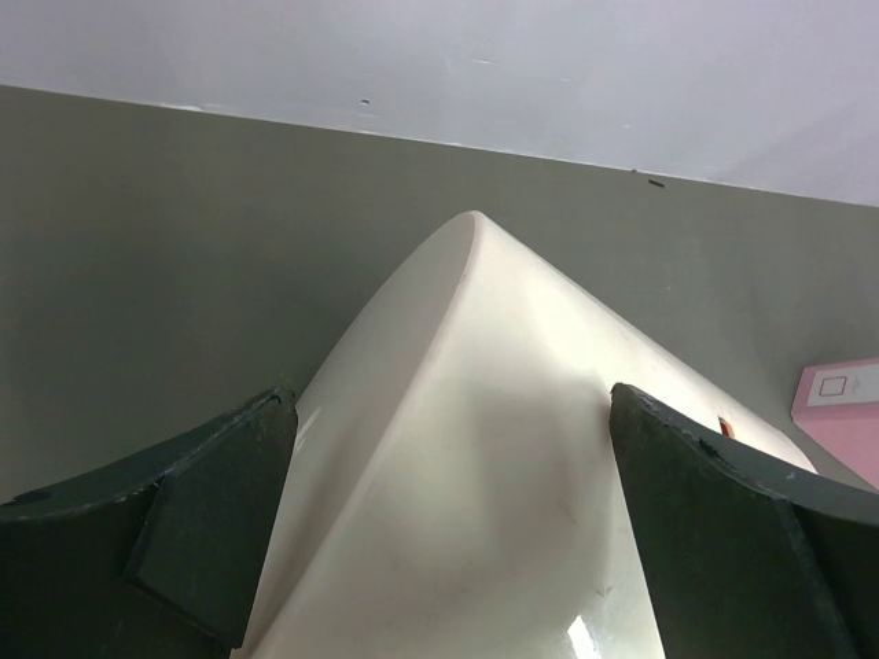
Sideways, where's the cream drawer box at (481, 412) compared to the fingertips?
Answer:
Right by 0.8cm.
